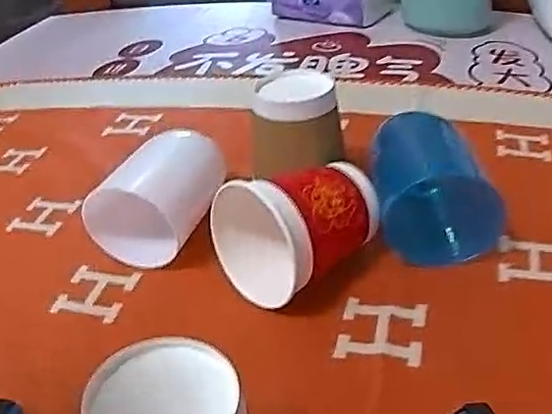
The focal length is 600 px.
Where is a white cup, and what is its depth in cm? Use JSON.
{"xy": [153, 210], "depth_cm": 36.8}
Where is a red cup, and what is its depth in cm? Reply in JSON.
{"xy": [296, 239], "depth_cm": 31.5}
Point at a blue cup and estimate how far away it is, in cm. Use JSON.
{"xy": [438, 200], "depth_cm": 34.5}
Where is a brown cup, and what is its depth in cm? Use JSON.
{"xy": [296, 136], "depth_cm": 38.7}
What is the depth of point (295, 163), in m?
0.40
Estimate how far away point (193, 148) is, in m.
0.41
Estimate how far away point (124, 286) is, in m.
0.39
